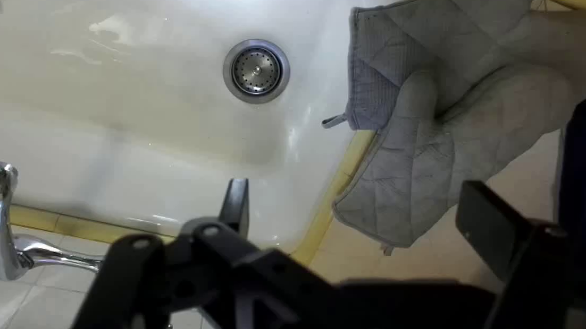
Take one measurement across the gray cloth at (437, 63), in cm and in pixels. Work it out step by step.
Physical span ≈ 22.7 cm
Edges: (391, 5), (512, 159)
Span in pixels = √((512 − 391)² + (159 − 5)²) = 196 px
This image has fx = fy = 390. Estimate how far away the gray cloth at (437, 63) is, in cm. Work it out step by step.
Distance = focal length × physical span / span in pixels = 390 × 22.7 / 196 = 45.2 cm
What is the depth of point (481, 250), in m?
0.143
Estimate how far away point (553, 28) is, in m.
0.421
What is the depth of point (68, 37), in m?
0.610
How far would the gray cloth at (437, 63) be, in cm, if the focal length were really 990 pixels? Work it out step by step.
Distance = focal length × physical span / span in pixels = 990 × 22.7 / 196 = 114.7 cm
